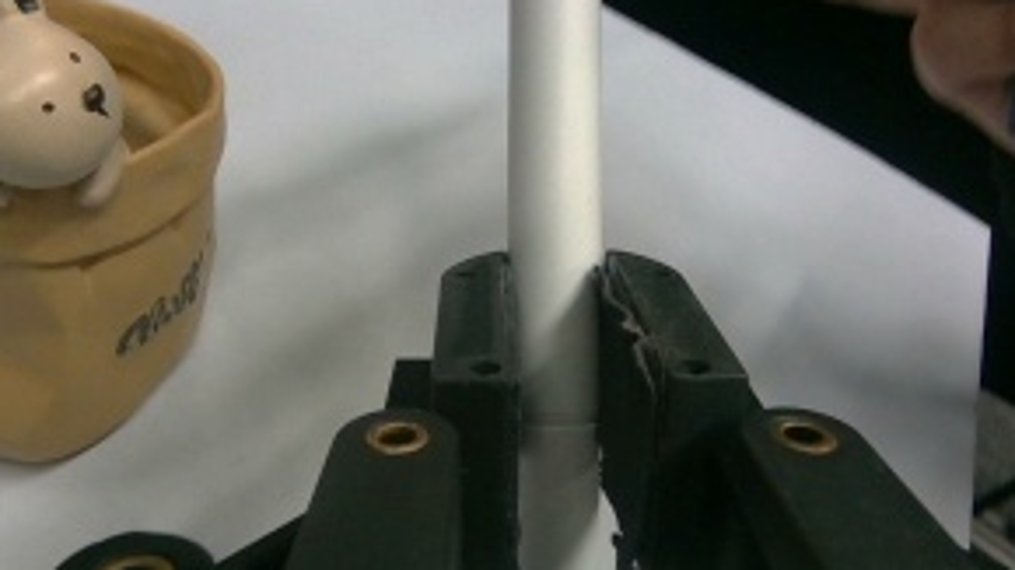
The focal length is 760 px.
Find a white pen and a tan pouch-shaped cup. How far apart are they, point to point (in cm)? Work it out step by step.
White pen: at (554, 103), depth: about 8.8 cm
Tan pouch-shaped cup: at (5, 264), depth: about 13.8 cm
Gap in the image plane: about 9.7 cm
Depth gap = 13.8 - 8.8 = 5.0 cm
Total distance = sqrt(gap in the image plane^2 + depth gap^2) = sqrt(9.7^2 + 5.0^2) = 10.9 cm
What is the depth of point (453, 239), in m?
0.288
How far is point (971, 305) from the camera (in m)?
0.383
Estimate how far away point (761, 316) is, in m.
0.316
